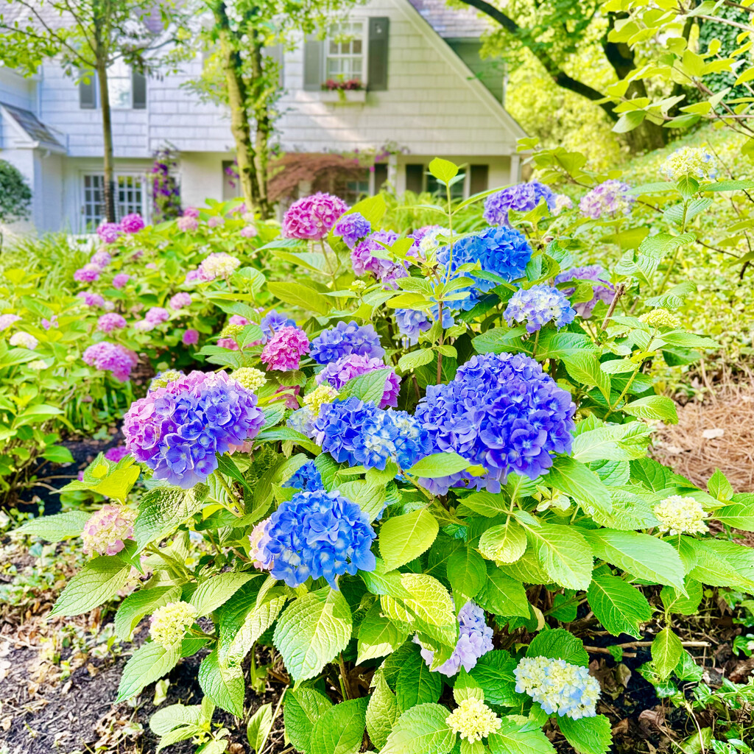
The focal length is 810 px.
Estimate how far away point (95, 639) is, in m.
1.418
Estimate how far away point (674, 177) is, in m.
1.276
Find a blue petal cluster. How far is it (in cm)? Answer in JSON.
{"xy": [498, 420], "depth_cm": 106.2}
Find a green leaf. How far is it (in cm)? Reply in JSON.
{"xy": [313, 632], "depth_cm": 106.5}
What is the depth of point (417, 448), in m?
1.086
